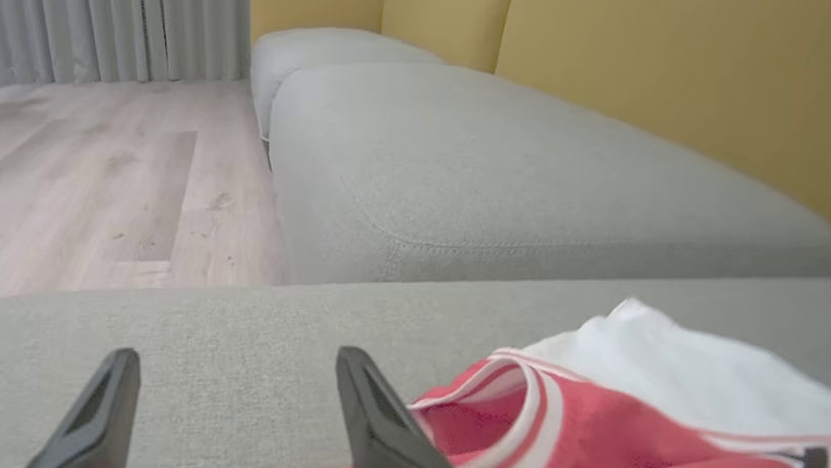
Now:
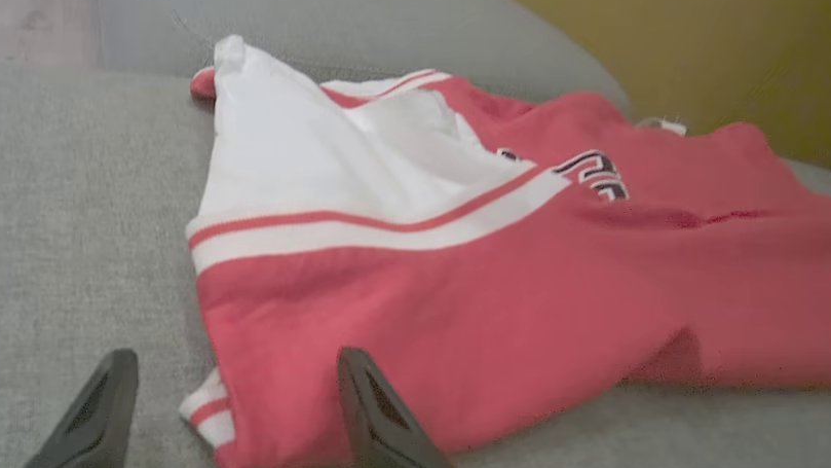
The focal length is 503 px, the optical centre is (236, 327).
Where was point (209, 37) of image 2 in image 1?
[396, 233]
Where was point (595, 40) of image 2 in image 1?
[785, 175]
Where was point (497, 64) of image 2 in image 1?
[679, 222]
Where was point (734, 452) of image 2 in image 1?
out of view
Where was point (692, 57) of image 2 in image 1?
out of view
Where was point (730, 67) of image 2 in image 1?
out of view
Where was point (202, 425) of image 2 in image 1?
out of view
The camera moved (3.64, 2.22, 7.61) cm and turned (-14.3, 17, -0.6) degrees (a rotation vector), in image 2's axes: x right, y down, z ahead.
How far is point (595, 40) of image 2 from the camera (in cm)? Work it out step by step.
Same point in image 1: (785, 175)
Lens distortion: too large to triangulate
Depth ≈ 63.6 cm
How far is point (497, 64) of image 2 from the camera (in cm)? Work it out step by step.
Same point in image 1: (679, 222)
Lens distortion: too large to triangulate
Depth ≈ 47.8 cm
